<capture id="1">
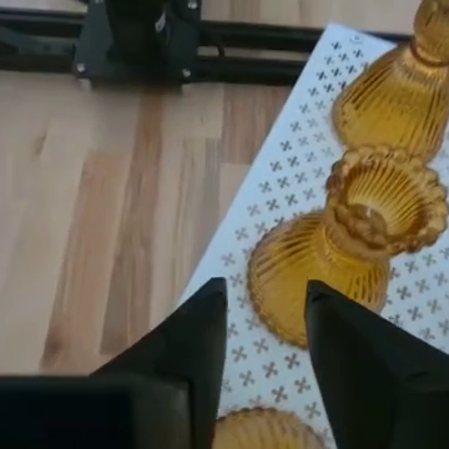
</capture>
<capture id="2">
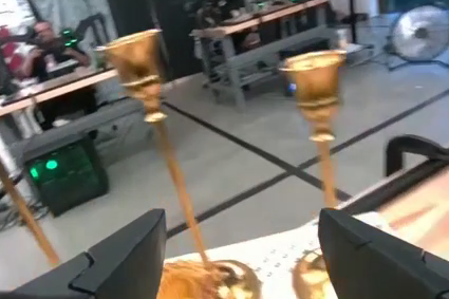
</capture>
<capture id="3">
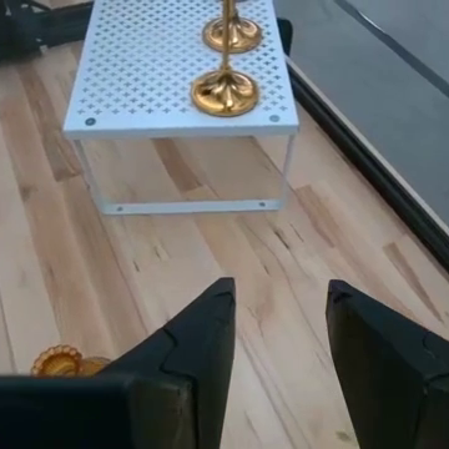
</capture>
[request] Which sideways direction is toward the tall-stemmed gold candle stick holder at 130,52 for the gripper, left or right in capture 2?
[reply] Left.
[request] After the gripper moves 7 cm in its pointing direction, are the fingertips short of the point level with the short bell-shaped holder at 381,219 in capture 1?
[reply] No.
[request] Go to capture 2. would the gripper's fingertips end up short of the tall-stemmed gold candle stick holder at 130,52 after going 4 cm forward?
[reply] Yes.
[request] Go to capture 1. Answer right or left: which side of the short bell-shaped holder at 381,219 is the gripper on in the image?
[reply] Left.
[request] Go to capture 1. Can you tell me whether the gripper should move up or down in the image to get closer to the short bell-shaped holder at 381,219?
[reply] Up.
